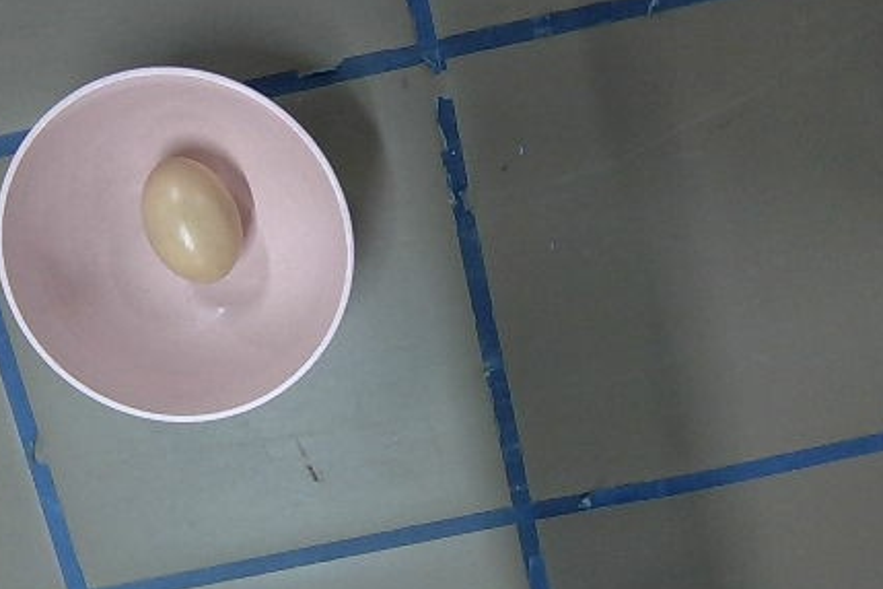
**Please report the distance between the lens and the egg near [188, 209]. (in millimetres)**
424

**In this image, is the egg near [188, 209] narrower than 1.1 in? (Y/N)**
N.

